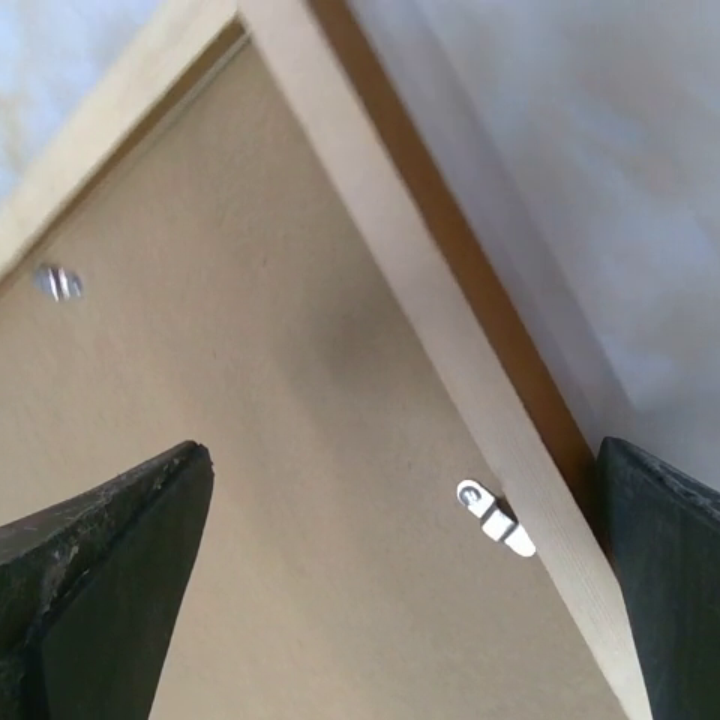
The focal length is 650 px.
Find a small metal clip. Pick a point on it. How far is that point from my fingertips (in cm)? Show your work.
Where the fingertips would meet: at (403, 454), depth ≈ 14.9 cm
Small metal clip: at (501, 528), depth ≈ 16.4 cm
Forward = object depth - fingertip depth = 16.4 - 14.9 = 1.5 cm
Right of the fingertips ≈ 2.4 cm
Down from the fingertips ≈ 2.1 cm
Straight-line distance = √(forward² + right² + down²) = √(1.5² + 2.4² + 2.1²) = 3.5 cm
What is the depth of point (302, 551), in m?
0.203
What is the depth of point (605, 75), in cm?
12.7
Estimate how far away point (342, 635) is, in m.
0.206
